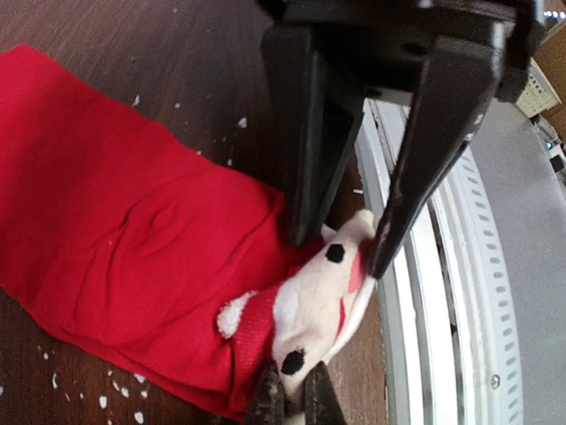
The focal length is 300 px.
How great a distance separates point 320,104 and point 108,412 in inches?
4.95

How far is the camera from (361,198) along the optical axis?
0.152 m

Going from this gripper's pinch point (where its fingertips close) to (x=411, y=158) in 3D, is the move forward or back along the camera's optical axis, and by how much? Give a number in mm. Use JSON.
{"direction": "back", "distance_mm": 17}

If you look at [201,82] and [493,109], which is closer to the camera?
[201,82]

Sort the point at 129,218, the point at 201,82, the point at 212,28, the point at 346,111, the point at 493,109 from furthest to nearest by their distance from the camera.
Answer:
the point at 493,109 > the point at 212,28 > the point at 201,82 > the point at 346,111 > the point at 129,218

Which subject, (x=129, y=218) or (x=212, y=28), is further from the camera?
(x=212, y=28)

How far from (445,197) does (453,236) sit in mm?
28

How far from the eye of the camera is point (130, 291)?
0.083 metres

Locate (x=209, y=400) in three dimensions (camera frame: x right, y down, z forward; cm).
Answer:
(-2.8, 6.0, 8.5)

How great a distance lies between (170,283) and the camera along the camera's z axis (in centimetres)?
9.0

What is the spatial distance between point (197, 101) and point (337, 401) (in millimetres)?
136

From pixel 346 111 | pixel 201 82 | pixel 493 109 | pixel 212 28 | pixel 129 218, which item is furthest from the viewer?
pixel 493 109

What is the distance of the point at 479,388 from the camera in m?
0.138

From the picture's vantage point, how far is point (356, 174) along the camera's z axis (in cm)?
15.8

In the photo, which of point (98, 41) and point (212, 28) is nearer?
point (98, 41)

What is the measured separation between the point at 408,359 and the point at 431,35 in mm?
136

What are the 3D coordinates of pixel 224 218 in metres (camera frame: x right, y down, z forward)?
(-0.024, -0.001, 0.107)

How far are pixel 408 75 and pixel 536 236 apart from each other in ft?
0.905

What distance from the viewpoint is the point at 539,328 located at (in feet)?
0.629

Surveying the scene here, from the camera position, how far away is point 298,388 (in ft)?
0.245

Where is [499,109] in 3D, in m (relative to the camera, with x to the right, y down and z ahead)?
(0.307, -0.165, 0.345)

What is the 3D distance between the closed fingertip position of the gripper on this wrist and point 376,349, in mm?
48

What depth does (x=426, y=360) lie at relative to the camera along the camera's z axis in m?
0.133

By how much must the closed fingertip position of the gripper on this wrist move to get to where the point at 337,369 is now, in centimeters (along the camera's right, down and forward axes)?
(1.8, 0.9, 1.9)

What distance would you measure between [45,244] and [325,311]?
0.094 meters

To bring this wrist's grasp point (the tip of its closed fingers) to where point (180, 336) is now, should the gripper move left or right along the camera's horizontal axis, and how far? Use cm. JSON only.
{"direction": "left", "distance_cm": 3.6}

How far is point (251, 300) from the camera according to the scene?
0.093m
